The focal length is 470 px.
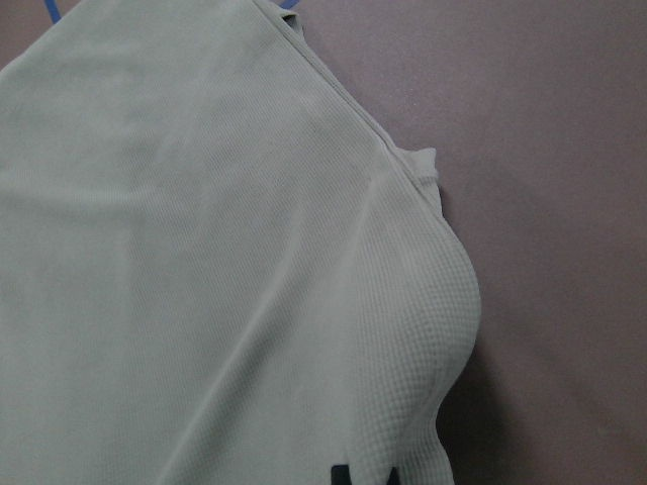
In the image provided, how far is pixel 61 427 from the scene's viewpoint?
12.23 inches

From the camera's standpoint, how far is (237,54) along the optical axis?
358mm

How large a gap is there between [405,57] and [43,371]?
332mm

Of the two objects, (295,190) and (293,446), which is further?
(295,190)

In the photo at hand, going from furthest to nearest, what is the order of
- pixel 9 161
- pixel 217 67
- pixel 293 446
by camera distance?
pixel 9 161
pixel 217 67
pixel 293 446

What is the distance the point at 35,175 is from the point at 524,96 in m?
0.384

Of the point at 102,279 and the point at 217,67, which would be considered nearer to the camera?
the point at 102,279

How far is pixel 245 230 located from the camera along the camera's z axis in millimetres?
306

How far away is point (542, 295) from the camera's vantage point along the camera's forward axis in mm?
239

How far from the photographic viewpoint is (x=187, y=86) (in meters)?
0.366

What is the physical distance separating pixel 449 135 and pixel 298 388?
0.173 metres

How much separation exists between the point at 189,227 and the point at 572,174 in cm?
23.9

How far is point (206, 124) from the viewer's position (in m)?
0.345

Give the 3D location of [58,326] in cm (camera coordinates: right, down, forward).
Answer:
(-19.3, 6.2, 33.7)

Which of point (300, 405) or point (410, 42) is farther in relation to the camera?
point (410, 42)

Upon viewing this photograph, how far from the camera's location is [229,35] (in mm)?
365

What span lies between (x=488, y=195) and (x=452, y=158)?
3.2 cm

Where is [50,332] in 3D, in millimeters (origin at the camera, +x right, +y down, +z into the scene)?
(-199, 67, 338)

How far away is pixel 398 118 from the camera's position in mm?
299

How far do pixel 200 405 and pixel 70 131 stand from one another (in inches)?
10.55

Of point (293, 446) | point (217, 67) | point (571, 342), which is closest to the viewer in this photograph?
point (571, 342)

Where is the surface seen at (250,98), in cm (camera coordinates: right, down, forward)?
(-5.4, -10.4, 34.0)

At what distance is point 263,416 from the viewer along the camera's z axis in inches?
10.42
